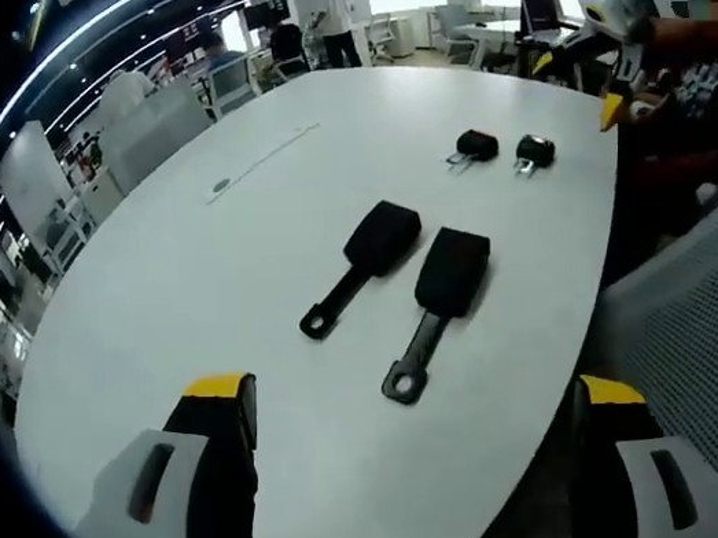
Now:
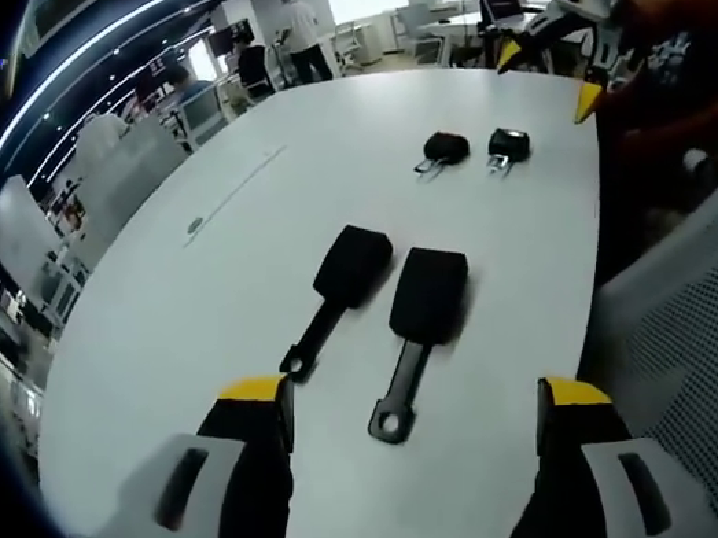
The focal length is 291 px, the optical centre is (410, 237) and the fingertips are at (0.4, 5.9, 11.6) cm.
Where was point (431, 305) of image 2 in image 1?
[454, 281]
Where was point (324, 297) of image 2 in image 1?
[352, 263]
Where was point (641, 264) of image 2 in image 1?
[644, 270]
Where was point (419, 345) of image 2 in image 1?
[437, 316]
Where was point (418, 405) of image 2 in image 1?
[431, 370]
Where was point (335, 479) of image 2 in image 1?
[341, 433]
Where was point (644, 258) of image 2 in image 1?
[646, 265]
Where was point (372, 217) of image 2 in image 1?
[402, 197]
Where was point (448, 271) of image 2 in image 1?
[472, 252]
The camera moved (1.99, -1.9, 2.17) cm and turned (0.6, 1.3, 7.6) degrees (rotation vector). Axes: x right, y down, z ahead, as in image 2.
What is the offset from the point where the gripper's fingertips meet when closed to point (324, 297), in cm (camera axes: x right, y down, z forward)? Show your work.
In image 1: (352, 263)
Lens distortion: too large to triangulate
Depth by eye ~ 24.5 cm
Right of the camera ~ -7.6 cm
Down from the camera ~ 5.3 cm
Offset = (right, down, depth) - fingertips = (-7.6, 5.3, 24.5) - (0.4, 5.9, 11.6) = (-8.0, -0.6, 12.9) cm
Between the fingers? no
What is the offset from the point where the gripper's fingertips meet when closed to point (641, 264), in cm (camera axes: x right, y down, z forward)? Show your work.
In image 1: (644, 270)
Lens distortion: too large to triangulate
Depth by eye ~ 17.7 cm
Right of the camera ~ 18.4 cm
Down from the camera ~ 2.2 cm
Offset = (right, down, depth) - fingertips = (18.4, 2.2, 17.7) - (0.4, 5.9, 11.6) = (18.0, -3.7, 6.1) cm
Between the fingers? no
